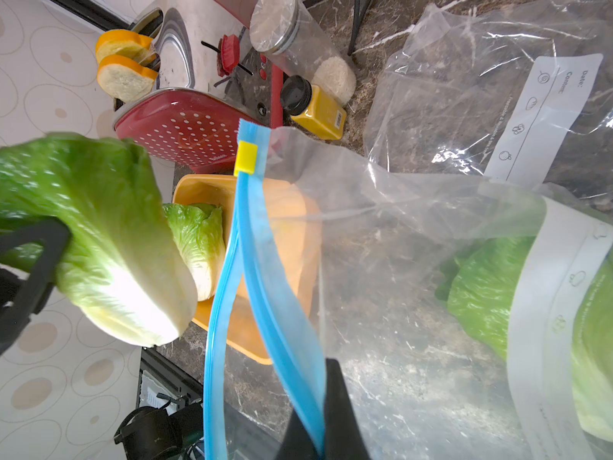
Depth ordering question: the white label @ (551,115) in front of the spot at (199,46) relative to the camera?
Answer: yep
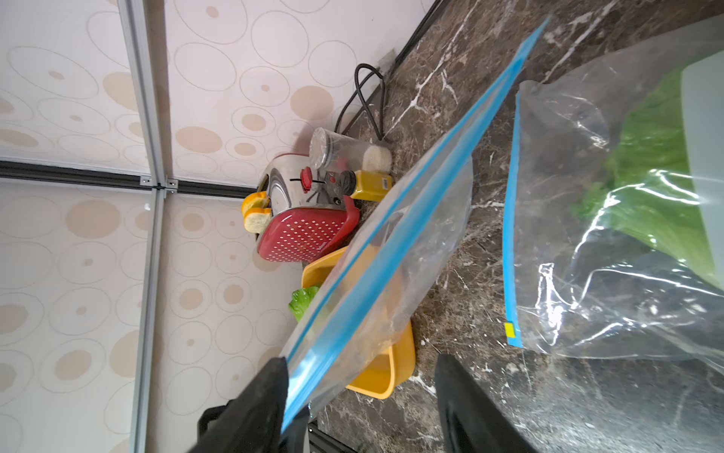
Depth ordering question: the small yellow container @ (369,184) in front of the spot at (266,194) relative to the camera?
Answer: yep
